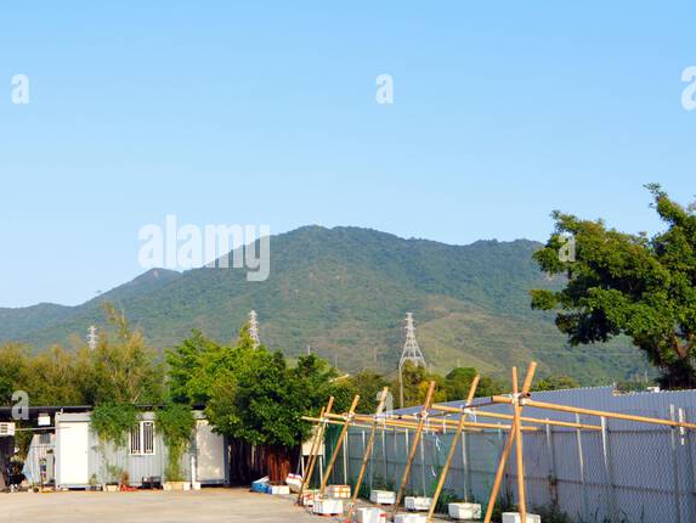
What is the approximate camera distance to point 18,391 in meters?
59.9

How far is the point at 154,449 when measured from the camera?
38.5 m

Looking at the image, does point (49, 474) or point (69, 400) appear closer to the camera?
point (49, 474)

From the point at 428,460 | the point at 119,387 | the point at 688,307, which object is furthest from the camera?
the point at 119,387

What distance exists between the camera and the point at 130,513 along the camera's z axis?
86.9ft

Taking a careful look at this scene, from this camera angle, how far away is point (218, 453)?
40.2 m

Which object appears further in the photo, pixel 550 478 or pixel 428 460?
pixel 428 460

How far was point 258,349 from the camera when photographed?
47.7 metres

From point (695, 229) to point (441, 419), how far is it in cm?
2285

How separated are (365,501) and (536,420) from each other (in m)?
10.2

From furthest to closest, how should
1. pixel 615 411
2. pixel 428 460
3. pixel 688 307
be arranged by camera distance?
pixel 688 307, pixel 428 460, pixel 615 411

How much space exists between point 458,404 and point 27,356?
1990 inches

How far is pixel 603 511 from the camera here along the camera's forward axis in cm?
1895

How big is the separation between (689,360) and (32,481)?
85.9 feet

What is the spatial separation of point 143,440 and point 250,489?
4748 millimetres

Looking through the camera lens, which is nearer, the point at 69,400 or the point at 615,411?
the point at 615,411

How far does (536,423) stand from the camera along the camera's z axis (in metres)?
20.4

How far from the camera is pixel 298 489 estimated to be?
3233 centimetres

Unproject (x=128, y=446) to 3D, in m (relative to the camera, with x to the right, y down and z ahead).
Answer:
(-8.63, 7.30, 38.02)

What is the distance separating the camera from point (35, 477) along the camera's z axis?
3816cm

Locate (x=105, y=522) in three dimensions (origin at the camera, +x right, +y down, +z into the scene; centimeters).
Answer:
(-607, 655, 2408)

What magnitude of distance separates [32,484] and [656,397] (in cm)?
2744

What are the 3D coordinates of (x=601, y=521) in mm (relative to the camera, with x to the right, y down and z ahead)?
(4593, 4791, 18923)
